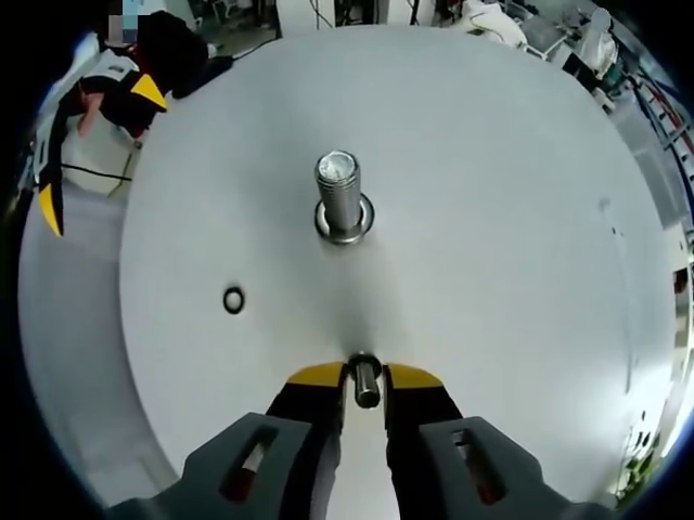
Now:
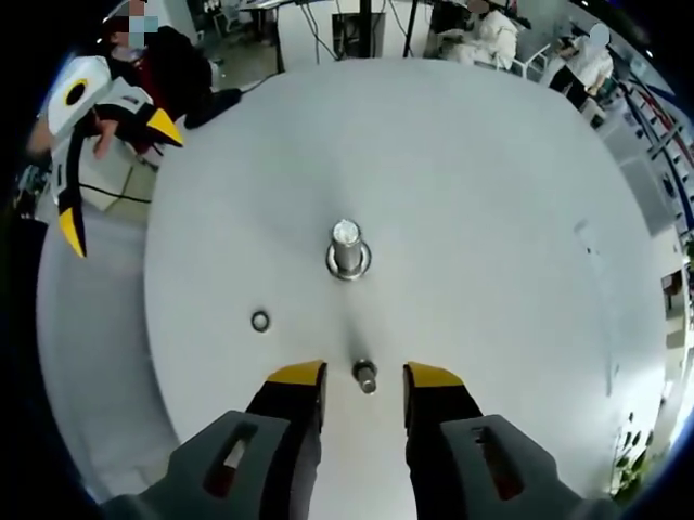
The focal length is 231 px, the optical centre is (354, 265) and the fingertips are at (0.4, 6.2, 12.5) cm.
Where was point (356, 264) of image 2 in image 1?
[354, 223]
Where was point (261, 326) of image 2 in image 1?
[235, 307]
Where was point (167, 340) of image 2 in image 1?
[140, 326]
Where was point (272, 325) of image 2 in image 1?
[247, 305]
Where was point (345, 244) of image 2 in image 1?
[336, 182]
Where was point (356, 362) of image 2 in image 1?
[353, 353]
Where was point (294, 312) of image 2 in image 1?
[276, 289]
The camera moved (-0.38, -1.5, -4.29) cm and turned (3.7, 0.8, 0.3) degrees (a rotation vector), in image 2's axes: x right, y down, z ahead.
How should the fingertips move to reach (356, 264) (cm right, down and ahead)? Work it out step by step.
Match in image 1: (354, 223)
Lens distortion: small
Corrected for the turn = (354, 223) rotated by (-3.7, -0.8, -0.3) degrees = (351, 238)
Shift in y = 238 - 264 = -26 px
Pixels from centre = 238 - 265 = -27 px
Depth = (focal length * move down - pixels from centre * move ahead) / shift = (231 * (-1.5) - (-27) * (-4.29)) / (-26) = (-346.5 - 115.83) / (-26) = -462.33 / (-26) = 17.8 cm
Right of the camera = (x - centre x) * depth / focal length = (356 - 354) * 17.8 / 231 = 0.2 cm
Down from the camera = (y - centre y) * depth / focal length = (264 - 265) * 17.8 / 231 = -0.1 cm
Offset = (right, down, depth) - fingertips = (0.2, -0.1, 17.8) - (0.4, 6.2, 12.5) = (-0.2, -6.3, 5.3) cm
Is that point where the fingertips would close? no
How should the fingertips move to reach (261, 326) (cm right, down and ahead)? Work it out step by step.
Match in image 1: (235, 307)
Lens distortion: too large to triangulate
Depth: about 18.4 cm
Right of the camera: about -8.1 cm
Down from the camera: about 5.3 cm
Offset = (right, down, depth) - fingertips = (-8.1, 5.3, 18.4) - (0.4, 6.2, 12.5) = (-8.5, -0.9, 5.9) cm
Is that point where the fingertips would close? no
